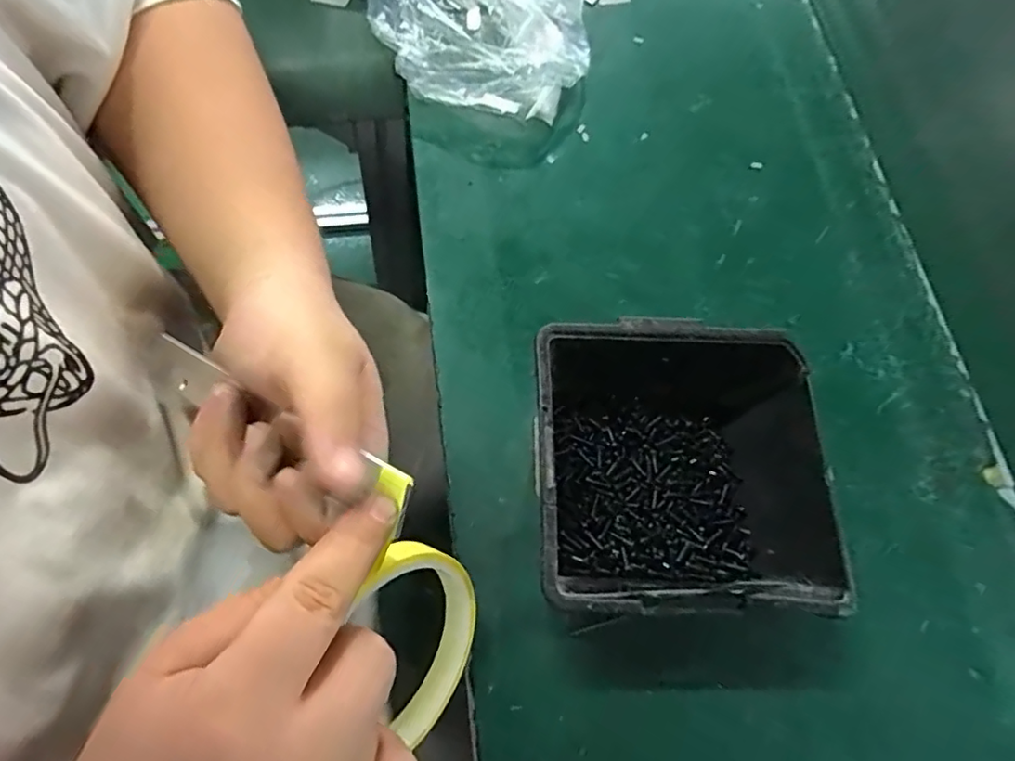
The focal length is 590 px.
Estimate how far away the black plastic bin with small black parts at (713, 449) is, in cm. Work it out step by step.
Endpoints: (536, 467), (826, 467)
Physical span ≈ 13.1 cm
Apparent span = 826 - 536 = 290 px
Depth = focal length × physical span / apparent span = 590 × 13.1 / 290 = 26.7 cm
